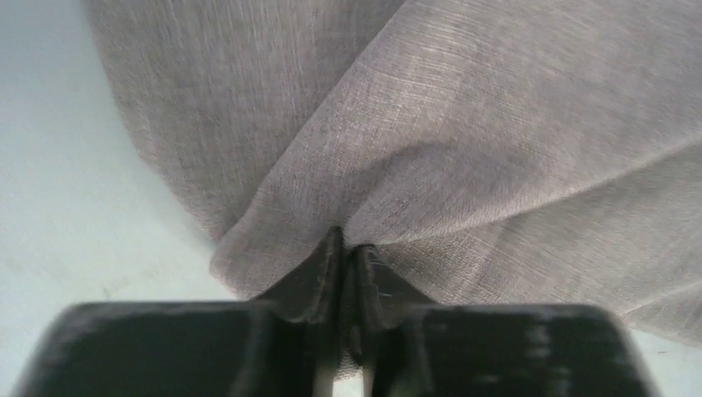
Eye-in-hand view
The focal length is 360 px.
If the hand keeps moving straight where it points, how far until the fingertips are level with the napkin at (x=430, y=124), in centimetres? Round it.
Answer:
2
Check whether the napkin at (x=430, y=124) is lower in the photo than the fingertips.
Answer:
nope
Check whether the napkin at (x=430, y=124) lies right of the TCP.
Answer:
yep
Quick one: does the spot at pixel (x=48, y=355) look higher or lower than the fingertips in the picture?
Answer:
lower
